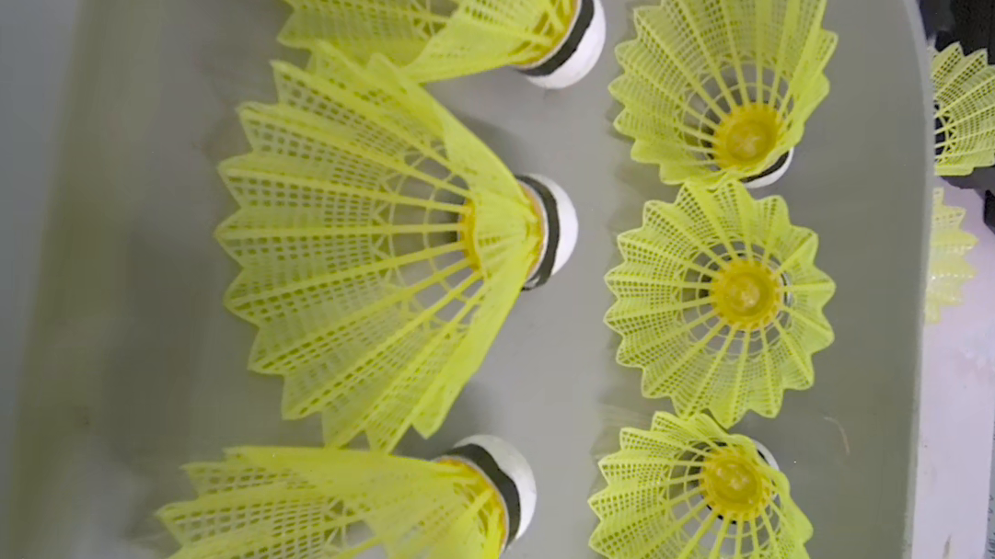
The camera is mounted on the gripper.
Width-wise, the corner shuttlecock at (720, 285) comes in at 2.3 inches.
